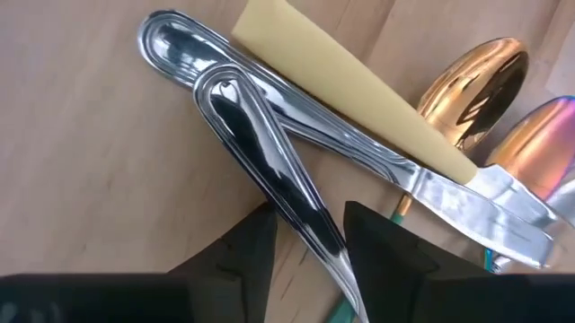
Q1. Is the shiny purplish spoon at pixel (539, 135) closer to the image's right edge than to its left edge?
A1. yes

Q2. With a gradient filter shading the upper part of the frame, which of the gold spoon at pixel (472, 82) or the shiny purplish spoon at pixel (539, 135) receives heavier shading?
A2. the gold spoon

Q3. If the gripper ignored the item closer to the image's bottom edge, which of the gold spoon at pixel (472, 82) or the shiny purplish spoon at pixel (539, 135) would it pick?
A3. the gold spoon

Q4. To spot the shiny purplish spoon at pixel (539, 135) near the beginning of an edge-to-edge sweep of the photo, should the sweep begin at the right or left edge?
A4. right

